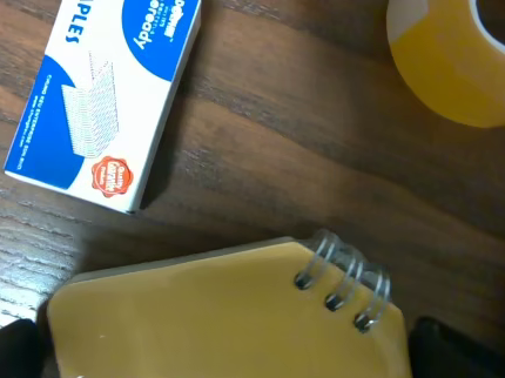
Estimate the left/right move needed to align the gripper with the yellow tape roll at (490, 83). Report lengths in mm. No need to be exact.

right by 63 mm

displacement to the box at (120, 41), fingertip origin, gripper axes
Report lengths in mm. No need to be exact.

left by 22 mm, up by 70 mm, forward by 20 mm

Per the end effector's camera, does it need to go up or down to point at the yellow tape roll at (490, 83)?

up

